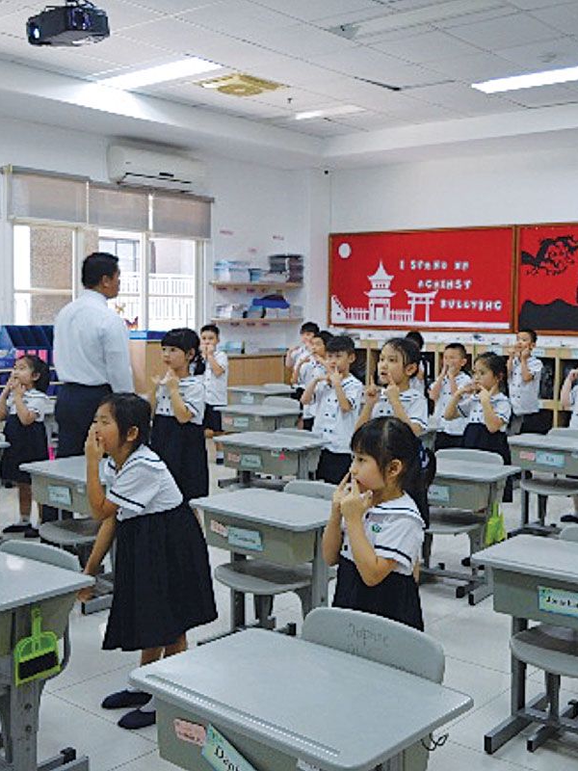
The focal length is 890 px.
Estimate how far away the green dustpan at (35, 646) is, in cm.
232.8
